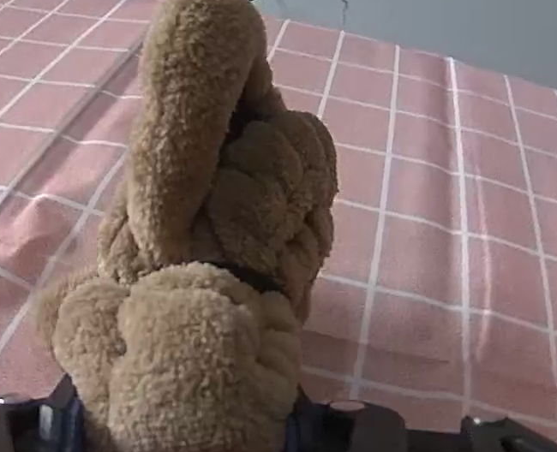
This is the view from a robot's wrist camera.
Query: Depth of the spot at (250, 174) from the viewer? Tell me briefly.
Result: Roughly 13.3 centimeters.
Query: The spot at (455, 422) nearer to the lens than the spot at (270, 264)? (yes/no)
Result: No
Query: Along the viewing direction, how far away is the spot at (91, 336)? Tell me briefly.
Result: 11.5 centimeters or so.
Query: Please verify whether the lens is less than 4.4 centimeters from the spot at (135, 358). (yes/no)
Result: No
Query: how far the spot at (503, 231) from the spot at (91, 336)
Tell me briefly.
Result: The distance is about 21.4 centimeters.
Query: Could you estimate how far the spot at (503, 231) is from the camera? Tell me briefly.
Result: 27.9 centimeters from the camera.
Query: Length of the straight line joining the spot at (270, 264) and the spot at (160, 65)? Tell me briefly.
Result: It's about 4.6 centimeters.
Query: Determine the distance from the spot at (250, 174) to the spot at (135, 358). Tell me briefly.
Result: Somewhere around 4.6 centimeters.
